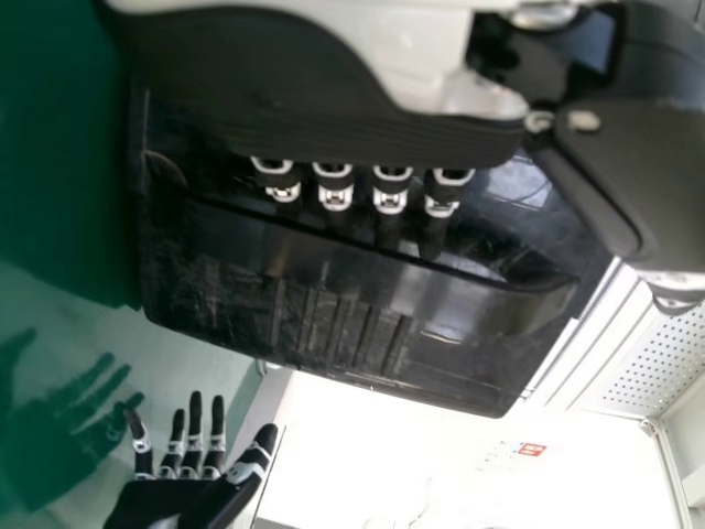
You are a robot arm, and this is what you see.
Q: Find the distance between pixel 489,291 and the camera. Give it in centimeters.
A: 17.2 centimeters
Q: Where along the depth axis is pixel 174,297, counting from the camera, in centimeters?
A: 24.5 centimeters
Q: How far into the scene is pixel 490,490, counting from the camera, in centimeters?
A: 91.6 centimeters
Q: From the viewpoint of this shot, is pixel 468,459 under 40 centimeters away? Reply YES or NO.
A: NO
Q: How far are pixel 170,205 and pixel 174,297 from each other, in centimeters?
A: 8.0 centimeters
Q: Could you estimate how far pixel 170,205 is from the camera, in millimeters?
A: 186 millimeters
